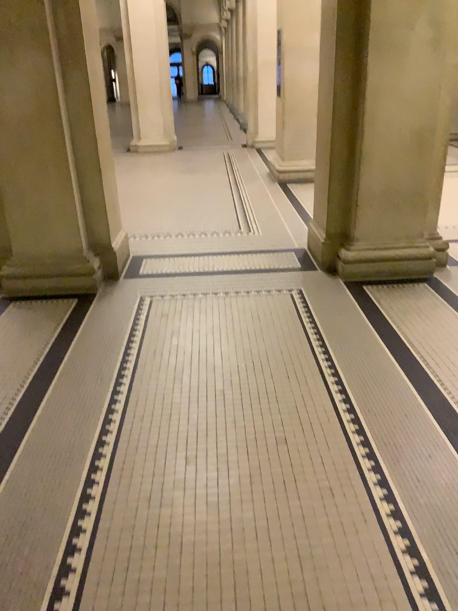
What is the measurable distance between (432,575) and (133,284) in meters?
2.99

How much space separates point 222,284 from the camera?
403 cm

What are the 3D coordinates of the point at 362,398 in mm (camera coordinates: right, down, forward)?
(675, 500, 2539)

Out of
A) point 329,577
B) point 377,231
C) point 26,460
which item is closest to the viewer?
point 329,577

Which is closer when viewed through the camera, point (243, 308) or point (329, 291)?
point (243, 308)

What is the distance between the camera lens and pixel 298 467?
2098 millimetres

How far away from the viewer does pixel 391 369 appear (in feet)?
9.10

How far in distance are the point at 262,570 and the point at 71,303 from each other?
2.62 m

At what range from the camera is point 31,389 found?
272 centimetres

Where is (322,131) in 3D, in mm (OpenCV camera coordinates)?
(765, -1363, 4121)

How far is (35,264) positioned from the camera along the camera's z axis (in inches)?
152

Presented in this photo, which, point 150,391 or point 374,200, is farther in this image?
point 374,200

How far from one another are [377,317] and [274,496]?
1794mm

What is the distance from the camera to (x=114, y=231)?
4.26m

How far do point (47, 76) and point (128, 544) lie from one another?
9.77 ft

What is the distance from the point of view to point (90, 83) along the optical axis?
3.59m

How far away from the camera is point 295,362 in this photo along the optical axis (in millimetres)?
2879

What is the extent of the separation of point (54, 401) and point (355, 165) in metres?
2.70

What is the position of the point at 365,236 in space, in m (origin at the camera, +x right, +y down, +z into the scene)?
(1.06, -0.49, 3.93)

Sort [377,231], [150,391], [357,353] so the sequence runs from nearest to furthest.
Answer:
[150,391]
[357,353]
[377,231]

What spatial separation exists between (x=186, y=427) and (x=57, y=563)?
82 centimetres

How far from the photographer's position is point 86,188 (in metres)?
3.82

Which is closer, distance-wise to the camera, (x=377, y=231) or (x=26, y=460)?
(x=26, y=460)
